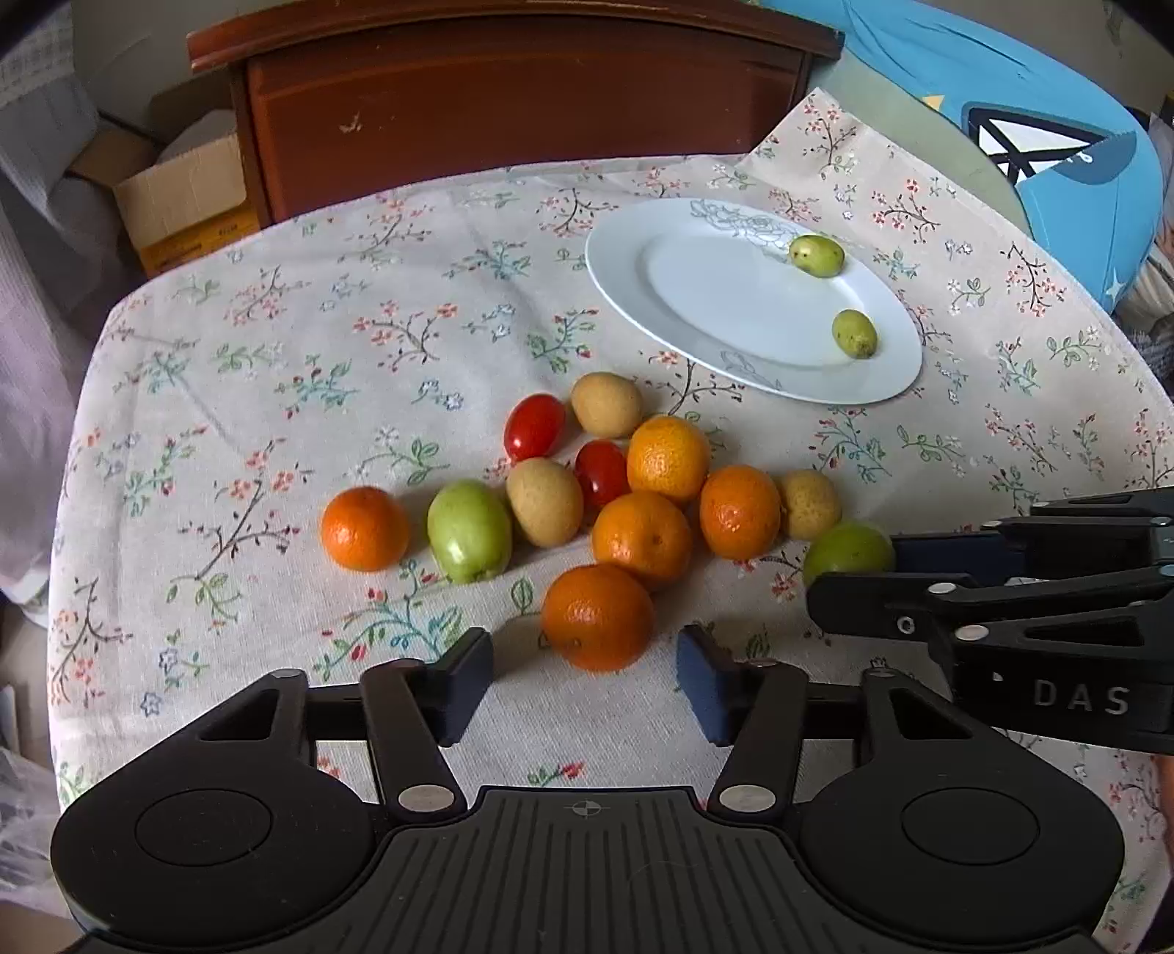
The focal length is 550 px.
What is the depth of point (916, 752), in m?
0.064
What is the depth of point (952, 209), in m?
0.294
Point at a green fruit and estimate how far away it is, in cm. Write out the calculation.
Position in the image: (470, 531)
Opposite edges: (457, 481), (482, 580)
Apparent span = sqrt((482 - 457)**2 + (580 - 481)**2) = 102 px
True span ~ 3.3 cm
Depth = focal length * true span / apparent span = 550 * 3.3 / 102 = 17.8 cm
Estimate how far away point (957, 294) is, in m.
0.320
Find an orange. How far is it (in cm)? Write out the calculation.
Position in the image: (596, 614)
Opposite edges: (556, 580), (640, 655)
Apparent span = sqrt((640 - 556)**2 + (655 - 580)**2) = 113 px
True span ~ 3.3 cm
Depth = focal length * true span / apparent span = 550 * 3.3 / 113 = 16.1 cm
